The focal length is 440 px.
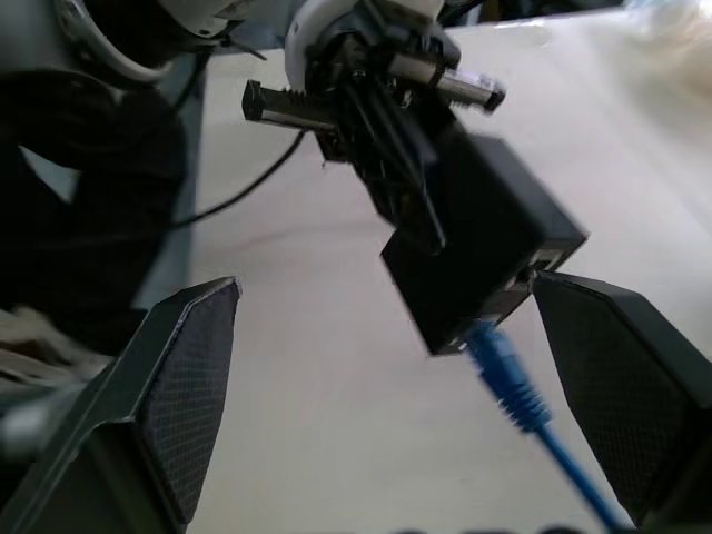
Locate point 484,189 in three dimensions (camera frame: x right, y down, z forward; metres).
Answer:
(0.039, -0.023, 0.128)

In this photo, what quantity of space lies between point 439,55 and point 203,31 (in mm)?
121

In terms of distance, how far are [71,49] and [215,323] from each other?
0.666ft

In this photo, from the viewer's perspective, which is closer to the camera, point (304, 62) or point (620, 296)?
point (620, 296)

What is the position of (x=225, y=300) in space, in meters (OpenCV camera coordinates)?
(-0.027, 0.007, 0.095)

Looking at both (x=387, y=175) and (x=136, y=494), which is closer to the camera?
(x=136, y=494)

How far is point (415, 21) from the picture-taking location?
15.7cm

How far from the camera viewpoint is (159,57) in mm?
222

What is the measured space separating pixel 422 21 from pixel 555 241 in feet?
0.320

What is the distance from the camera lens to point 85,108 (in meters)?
0.244

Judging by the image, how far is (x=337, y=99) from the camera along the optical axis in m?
0.164

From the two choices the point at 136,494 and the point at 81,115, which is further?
the point at 81,115

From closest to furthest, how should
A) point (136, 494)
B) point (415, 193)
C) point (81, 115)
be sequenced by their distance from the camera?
1. point (136, 494)
2. point (415, 193)
3. point (81, 115)

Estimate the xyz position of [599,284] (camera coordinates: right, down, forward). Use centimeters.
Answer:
(4.8, 0.3, 8.3)

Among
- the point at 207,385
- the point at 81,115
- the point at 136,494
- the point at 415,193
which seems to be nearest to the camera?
the point at 136,494

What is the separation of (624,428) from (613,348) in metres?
0.013

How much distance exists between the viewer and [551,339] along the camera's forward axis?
0.096 metres

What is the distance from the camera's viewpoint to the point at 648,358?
65mm

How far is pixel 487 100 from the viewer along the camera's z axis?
178 mm

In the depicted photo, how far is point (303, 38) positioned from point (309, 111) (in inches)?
1.21

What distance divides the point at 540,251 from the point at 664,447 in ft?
0.207

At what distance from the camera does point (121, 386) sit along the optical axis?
61 mm

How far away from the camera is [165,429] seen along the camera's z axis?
63 mm
